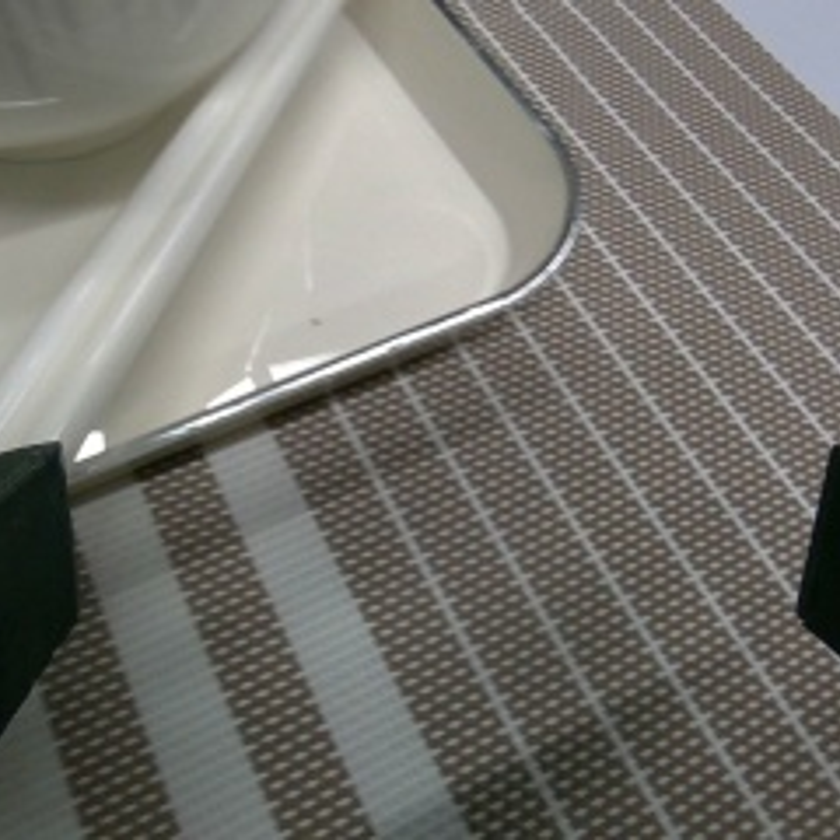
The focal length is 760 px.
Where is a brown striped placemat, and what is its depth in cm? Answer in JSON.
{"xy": [439, 631], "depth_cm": 11.4}
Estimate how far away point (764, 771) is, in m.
0.108
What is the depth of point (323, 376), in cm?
12.1
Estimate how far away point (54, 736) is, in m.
0.103
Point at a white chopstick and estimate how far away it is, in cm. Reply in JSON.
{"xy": [47, 397], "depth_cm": 12.4}
